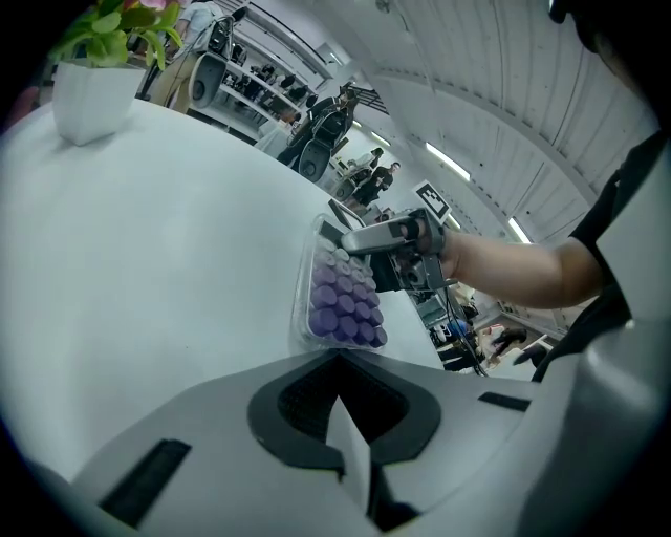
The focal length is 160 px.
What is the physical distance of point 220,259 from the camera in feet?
0.348

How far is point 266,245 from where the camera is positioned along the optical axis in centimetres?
15.2

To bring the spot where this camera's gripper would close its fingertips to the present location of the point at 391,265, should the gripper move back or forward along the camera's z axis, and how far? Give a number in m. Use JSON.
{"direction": "forward", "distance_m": 0.102}

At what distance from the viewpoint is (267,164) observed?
9.92 inches

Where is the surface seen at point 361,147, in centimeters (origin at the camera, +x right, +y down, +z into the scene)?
(86.4, -405.3, 444.7)

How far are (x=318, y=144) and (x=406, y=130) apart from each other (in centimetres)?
373.6

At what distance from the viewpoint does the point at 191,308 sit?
0.074 metres

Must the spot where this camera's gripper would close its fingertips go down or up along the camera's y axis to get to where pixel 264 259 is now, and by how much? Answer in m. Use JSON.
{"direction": "up", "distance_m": 0.063}

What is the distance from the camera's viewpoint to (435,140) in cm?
256.0

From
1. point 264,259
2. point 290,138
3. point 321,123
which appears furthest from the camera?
point 290,138

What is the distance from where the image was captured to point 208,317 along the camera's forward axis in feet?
0.263

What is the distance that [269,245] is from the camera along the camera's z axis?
0.155m

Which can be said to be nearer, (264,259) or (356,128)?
(264,259)

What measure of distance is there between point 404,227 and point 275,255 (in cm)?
15.1

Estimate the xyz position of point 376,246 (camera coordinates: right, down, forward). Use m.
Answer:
(0.045, -0.024, 0.166)

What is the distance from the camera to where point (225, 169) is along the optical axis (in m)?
0.158

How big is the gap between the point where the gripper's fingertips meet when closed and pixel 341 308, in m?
0.026

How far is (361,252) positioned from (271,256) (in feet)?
0.300

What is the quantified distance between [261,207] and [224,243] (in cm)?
8.3

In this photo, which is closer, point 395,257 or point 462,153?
point 395,257

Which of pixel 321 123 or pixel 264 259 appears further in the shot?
pixel 321 123

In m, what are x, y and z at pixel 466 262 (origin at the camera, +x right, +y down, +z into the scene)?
(0.206, -0.011, 0.207)

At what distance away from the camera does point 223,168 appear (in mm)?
156

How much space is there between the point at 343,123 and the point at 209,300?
1.826 meters

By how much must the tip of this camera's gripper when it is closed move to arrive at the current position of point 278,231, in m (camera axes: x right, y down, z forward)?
(-0.075, -0.099, 0.068)

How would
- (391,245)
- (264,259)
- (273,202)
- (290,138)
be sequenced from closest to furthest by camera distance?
(264,259), (391,245), (273,202), (290,138)

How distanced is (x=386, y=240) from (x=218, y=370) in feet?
0.597
